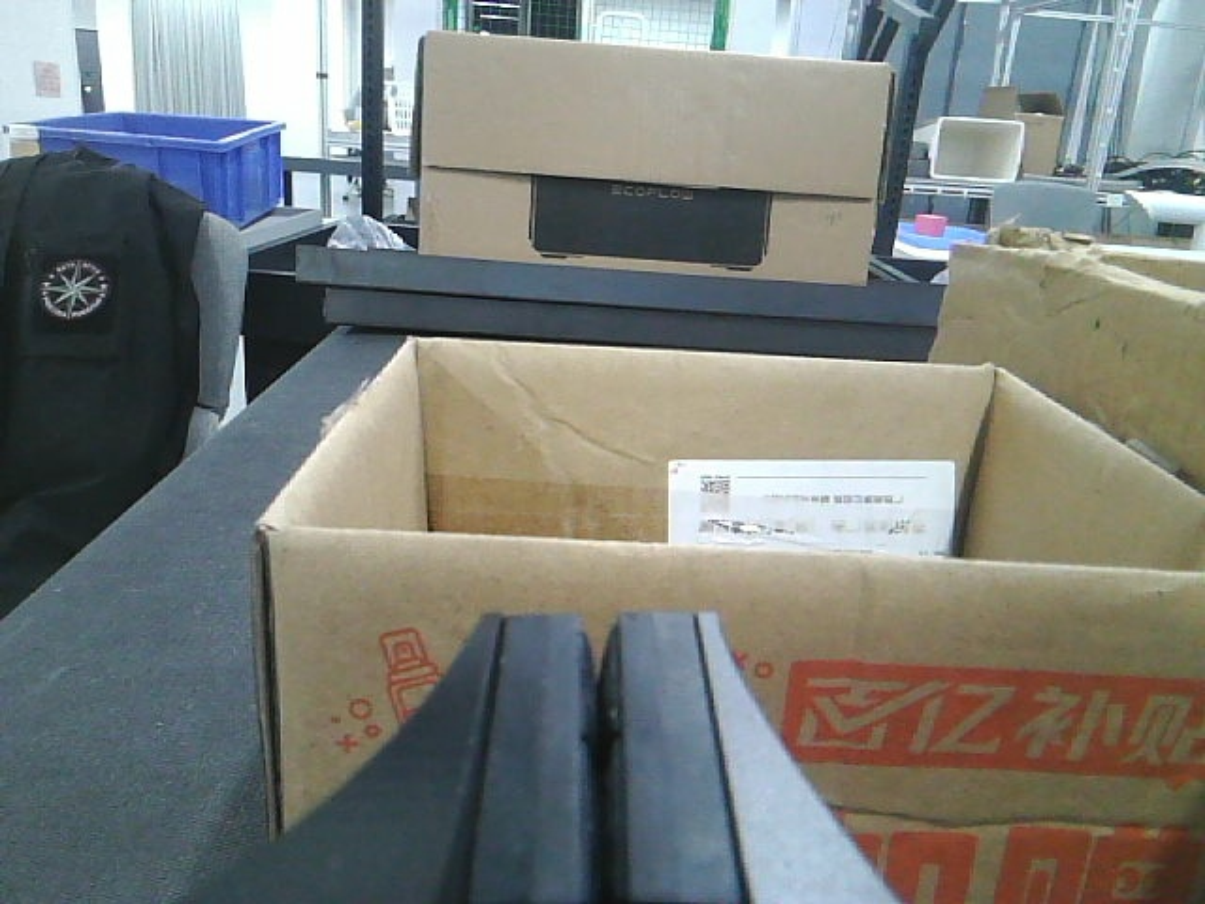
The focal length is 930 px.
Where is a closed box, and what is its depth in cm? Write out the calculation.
Location: (650, 161)
Endpoints: (412, 141), (880, 177)
Apparent size = sqrt((880 - 412)^2 + (177 - 141)^2) = 469 px
Physical size: about 47.0 cm
Distance = focal length * physical size / apparent size = 930 * 47.0 / 469 = 93.2 cm
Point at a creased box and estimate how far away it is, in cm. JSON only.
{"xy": [1076, 339], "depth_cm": 38.3}
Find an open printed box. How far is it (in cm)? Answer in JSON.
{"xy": [622, 567], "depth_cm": 20.9}
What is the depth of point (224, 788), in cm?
33.8
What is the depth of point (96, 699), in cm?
37.8
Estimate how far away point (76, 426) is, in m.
1.053
